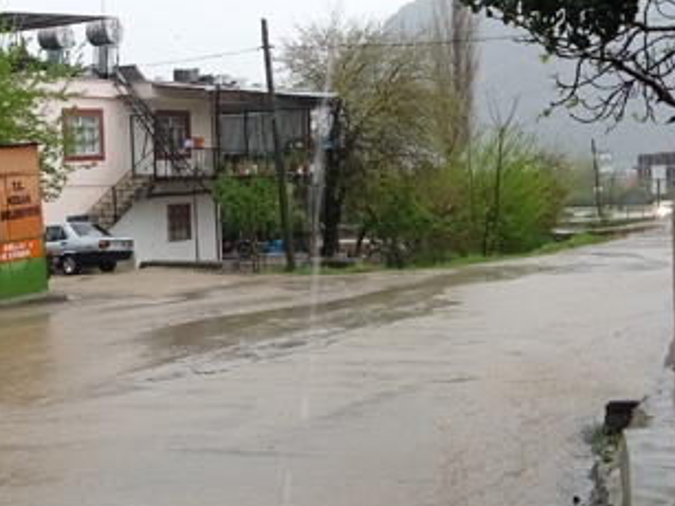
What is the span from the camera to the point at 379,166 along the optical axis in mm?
45788

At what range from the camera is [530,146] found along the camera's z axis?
47.3 m

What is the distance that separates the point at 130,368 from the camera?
15153 millimetres

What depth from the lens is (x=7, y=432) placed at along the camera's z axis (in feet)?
37.6

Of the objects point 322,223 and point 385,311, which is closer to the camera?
point 385,311

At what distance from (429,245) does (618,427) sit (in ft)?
113

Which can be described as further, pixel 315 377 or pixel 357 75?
pixel 357 75

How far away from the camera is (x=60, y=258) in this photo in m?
37.6

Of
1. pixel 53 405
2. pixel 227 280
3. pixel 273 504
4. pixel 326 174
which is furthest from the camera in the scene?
pixel 326 174

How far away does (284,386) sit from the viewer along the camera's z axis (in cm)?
1347

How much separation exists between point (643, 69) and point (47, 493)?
5757mm

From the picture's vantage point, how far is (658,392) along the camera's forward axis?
1031cm

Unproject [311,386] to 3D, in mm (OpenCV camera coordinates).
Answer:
(-247, 1249, 13428)

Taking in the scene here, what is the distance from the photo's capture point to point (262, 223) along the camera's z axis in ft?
146

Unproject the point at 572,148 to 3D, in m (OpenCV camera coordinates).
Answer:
(11.04, -4.91, 68.98)

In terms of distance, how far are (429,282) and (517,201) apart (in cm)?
1994

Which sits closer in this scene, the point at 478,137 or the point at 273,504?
the point at 273,504

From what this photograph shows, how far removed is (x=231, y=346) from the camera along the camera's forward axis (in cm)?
1684

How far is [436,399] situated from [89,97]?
33.7 m

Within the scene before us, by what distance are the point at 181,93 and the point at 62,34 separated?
19.7 ft

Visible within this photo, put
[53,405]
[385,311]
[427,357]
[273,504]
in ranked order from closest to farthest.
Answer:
[273,504] < [53,405] < [427,357] < [385,311]

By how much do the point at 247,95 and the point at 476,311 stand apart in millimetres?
30803

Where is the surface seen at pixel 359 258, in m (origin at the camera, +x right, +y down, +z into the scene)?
(0.71, 0.18, 47.22)
